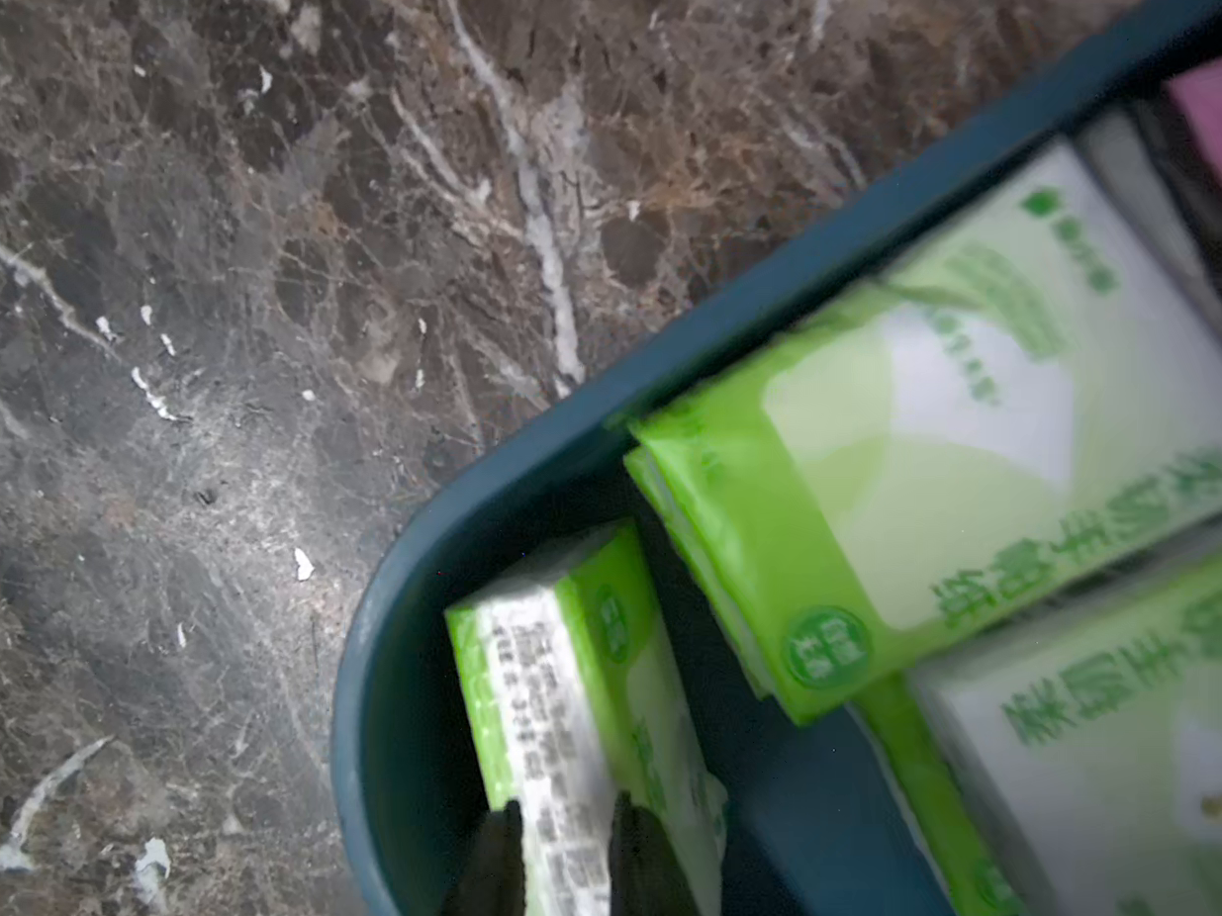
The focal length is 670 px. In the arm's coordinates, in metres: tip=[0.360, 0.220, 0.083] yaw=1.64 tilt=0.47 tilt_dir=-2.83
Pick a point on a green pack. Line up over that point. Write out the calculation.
Green pack: at (574, 698)
Spot straight below the gripper: (568, 802)
Offset right in the picture ~ 0.001 m
Offset up in the picture ~ 0.014 m
Picture right, in the arm's axes = (cos(yaw), sin(yaw)) = (cos(1.64), sin(1.64)) = (-0.069, 0.998)
Picture up, in the arm's axes = (-sin(yaw), cos(yaw)) = (-0.998, -0.069)
Move = offset right * picture right + offset up * picture up = 0.001 * (-0.069, 0.998) + 0.014 * (-0.998, -0.069) = (-0.014, 0.000) m
New position = tip + move = (0.360, 0.220) + (-0.014, 0.000) = (0.346, 0.220) m
Length of the move = sqrt((-0.014)**2 + 0.000**2) = 0.014 m
Already lined up (within 0.02 m)? 0.014 < 0.02, so yes
